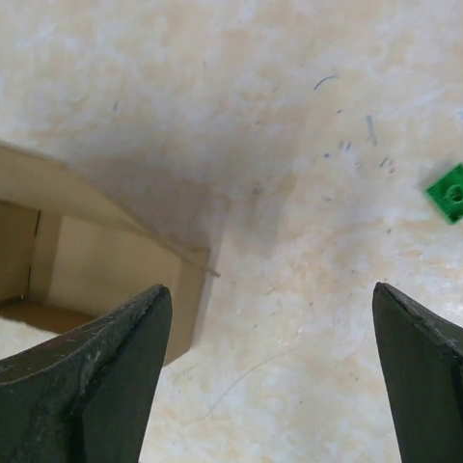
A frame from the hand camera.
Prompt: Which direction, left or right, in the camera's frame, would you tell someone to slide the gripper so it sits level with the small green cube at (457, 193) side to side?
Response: Right

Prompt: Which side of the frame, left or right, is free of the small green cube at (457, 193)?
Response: Left

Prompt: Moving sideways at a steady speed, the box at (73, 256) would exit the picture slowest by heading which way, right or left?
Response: Right

